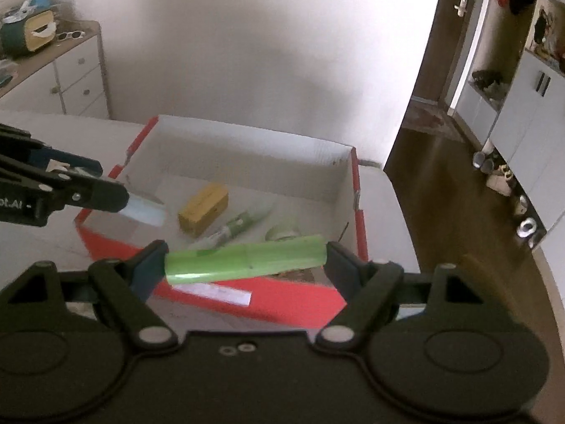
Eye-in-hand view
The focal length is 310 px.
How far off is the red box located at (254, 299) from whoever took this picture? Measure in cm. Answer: About 26.5 cm.
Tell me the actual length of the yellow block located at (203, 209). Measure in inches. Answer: About 3.2 in.
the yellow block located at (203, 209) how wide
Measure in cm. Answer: About 4.2 cm.
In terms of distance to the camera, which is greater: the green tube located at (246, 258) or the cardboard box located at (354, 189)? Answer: The cardboard box.
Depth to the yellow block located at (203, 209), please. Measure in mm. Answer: About 377 mm.
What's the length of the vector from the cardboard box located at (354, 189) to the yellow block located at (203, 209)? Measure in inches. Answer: About 7.1 in.
